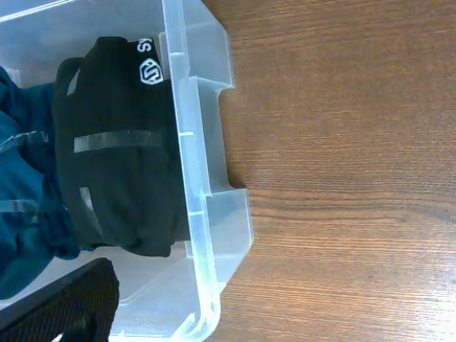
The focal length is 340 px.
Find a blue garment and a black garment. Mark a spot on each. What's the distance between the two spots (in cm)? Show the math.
Blue garment: pixel (19, 236), depth ~ 32.7 cm
Black garment: pixel (116, 132), depth ~ 27.6 cm
Gap across the image ~ 15.6 cm
Depth gap = 32.7 - 27.6 = 5.1 cm
Total distance = sqrt(gap across the image**2 + depth gap**2) = sqrt(15.6**2 + 5.1**2) = 16.4 cm
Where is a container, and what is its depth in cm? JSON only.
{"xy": [30, 14], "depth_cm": 29.7}
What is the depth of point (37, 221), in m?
0.33
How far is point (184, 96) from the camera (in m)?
0.22
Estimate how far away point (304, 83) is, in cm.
33.3
